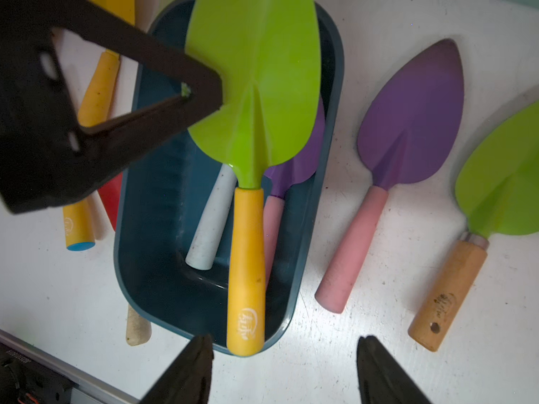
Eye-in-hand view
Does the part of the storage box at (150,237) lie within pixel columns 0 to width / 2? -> Yes.
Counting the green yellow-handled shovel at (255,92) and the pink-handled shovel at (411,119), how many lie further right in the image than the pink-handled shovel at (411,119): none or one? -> None.
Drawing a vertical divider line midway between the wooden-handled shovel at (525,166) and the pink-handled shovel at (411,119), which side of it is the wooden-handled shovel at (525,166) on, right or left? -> Right.
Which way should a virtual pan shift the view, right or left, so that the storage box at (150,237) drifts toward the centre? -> Left.
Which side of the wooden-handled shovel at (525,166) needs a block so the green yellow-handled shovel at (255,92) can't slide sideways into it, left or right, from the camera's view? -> Left.
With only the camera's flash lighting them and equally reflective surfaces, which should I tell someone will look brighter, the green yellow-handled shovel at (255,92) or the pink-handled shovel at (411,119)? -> The green yellow-handled shovel.
